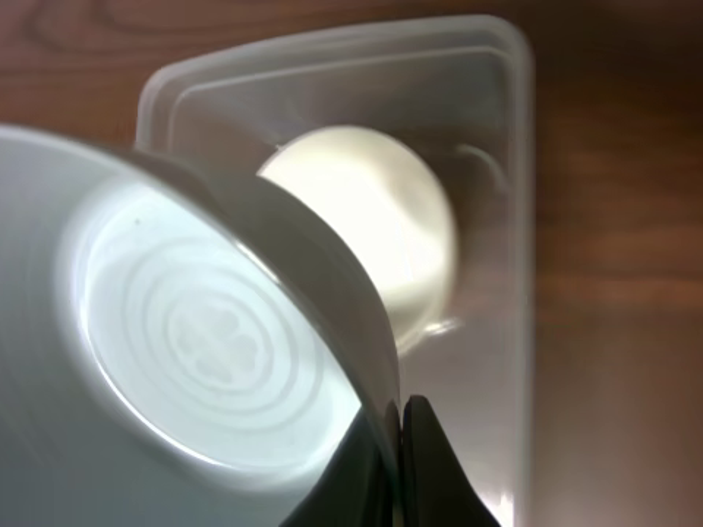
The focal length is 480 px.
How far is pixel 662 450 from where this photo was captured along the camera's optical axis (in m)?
0.219

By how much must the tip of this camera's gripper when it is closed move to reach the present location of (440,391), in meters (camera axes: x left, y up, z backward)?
(-0.043, -0.038, -0.172)

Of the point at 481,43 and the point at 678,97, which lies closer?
the point at 678,97

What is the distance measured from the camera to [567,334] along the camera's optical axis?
24.0 centimetres

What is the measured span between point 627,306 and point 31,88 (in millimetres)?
492

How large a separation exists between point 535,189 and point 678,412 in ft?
0.431

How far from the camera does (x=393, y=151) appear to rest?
0.710ft

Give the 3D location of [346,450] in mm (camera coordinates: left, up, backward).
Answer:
(1, -29, -74)

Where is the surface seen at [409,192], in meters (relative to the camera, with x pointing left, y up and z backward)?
(-0.027, 0.033, -0.219)

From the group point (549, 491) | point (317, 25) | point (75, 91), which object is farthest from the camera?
point (75, 91)

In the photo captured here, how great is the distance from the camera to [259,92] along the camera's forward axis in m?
0.239

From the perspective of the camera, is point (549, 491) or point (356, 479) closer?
point (356, 479)

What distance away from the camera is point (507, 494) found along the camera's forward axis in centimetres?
25.0

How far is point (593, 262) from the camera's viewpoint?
23.5cm

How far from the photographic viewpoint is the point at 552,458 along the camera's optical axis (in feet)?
0.790

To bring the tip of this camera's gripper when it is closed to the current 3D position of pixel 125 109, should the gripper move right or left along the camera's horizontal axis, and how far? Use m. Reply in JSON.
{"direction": "left", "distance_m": 0.182}

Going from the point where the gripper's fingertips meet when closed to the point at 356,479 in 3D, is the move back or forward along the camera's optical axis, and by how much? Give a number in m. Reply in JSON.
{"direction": "back", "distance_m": 0.029}

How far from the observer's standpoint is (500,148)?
0.844 ft

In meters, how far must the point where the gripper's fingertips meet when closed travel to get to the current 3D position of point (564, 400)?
0.182

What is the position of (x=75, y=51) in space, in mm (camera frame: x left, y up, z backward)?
(226, 175, -408)

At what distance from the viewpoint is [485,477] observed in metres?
0.255

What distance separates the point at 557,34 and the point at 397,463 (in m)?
0.256

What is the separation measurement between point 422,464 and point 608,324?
0.203 meters

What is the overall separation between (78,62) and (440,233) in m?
0.359

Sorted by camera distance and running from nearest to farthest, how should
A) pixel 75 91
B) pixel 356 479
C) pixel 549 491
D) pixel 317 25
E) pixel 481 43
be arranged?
pixel 356 479, pixel 549 491, pixel 481 43, pixel 317 25, pixel 75 91

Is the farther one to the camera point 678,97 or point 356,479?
point 678,97

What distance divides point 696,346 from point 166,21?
407 mm
